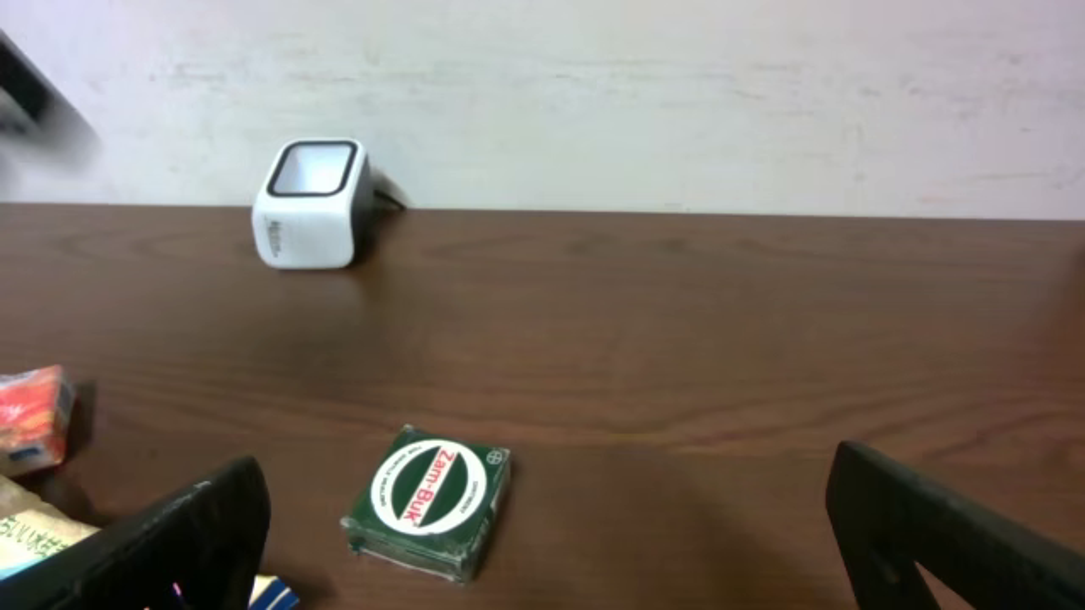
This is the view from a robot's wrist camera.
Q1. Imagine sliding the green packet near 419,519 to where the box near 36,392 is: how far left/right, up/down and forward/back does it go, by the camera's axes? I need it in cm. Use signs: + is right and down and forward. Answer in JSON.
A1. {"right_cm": -24.2, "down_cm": -4.6, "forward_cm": 7.1}

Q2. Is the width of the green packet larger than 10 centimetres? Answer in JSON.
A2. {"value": false}

